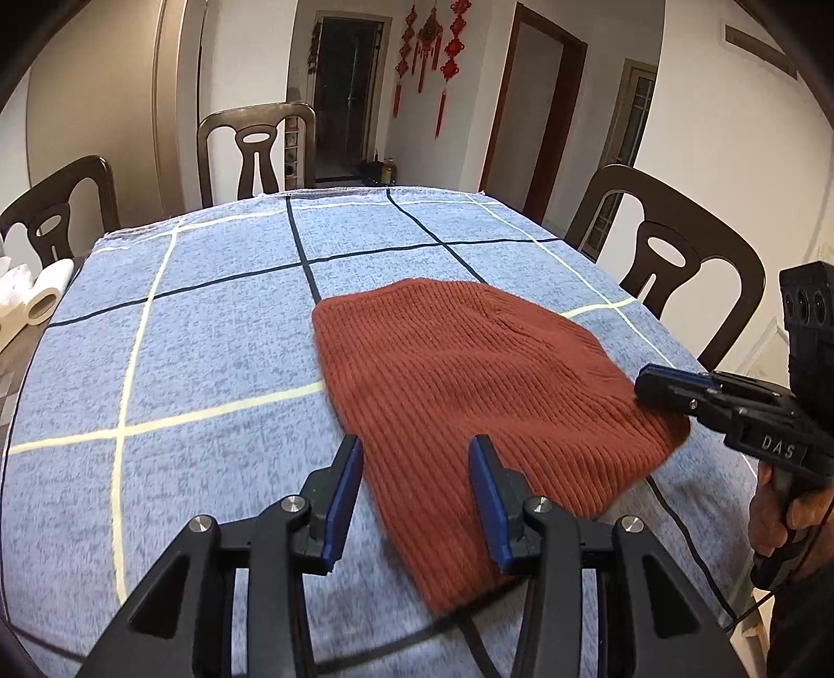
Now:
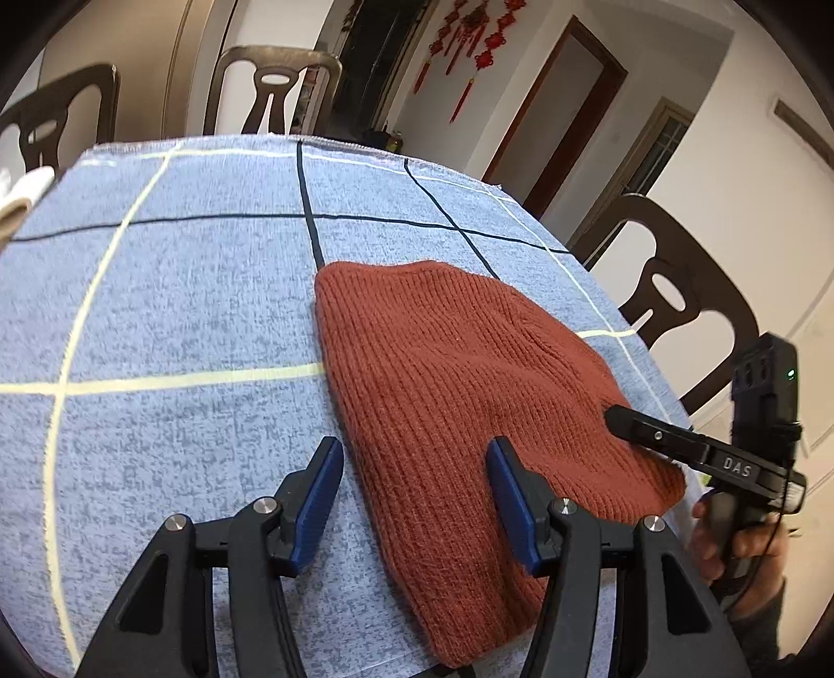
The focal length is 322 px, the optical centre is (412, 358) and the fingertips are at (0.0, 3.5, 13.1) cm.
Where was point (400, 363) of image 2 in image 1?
[379, 367]
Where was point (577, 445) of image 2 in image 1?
[554, 408]
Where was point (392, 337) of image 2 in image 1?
[374, 349]
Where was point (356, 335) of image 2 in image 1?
[345, 354]
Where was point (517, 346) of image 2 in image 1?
[489, 334]
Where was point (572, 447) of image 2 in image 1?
[547, 411]
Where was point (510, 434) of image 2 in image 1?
[478, 411]
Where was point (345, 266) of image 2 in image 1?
[333, 300]
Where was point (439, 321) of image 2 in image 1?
[415, 328]
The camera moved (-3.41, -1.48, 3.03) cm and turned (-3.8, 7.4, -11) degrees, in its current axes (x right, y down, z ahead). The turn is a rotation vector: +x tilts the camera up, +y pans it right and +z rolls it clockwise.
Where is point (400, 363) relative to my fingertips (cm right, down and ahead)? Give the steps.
Match in image 1: (379, 367)
Lens distortion: small
Without the rotation = (379, 367) rotated by (3.8, -7.4, 11) degrees = (337, 335)
Parallax in x = 337 − 400 = -63 px
Pixels from centre = 337 − 412 = -75 px
Depth = (focal length × move right − pixels from centre × move ahead) ÷ parallax = (322 × (-3.41) − (-75) × 3.03) ÷ (-63) = (-1098.02 − (-227.25)) ÷ (-63) = -870.77 ÷ (-63) = 13.8 cm
Right of the camera = (x − centre x) × depth ÷ focal length = (400 − 412) × 13.8 ÷ 322 = -0.5 cm
Down from the camera = (y − centre y) × depth ÷ focal length = (363 − 358) × 13.8 ÷ 322 = 0.2 cm
From the fingertips = (right, down, depth) − fingertips = (-0.5, 0.2, 13.8) − (0.0, 3.5, 13.1) = (-0.5, -3.3, 0.7) cm
Between the fingers? no
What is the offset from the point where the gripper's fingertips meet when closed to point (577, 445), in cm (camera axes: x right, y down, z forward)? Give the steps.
Match in image 1: (554, 408)
Lens distortion: too large to triangulate
Depth ≈ 14.5 cm
Right of the camera ≈ 8.5 cm
Down from the camera ≈ 4.5 cm
From the fingertips = (right, down, depth) − fingertips = (8.5, 4.5, 14.5) − (0.0, 3.5, 13.1) = (8.5, 1.0, 1.4) cm
Between the fingers? no
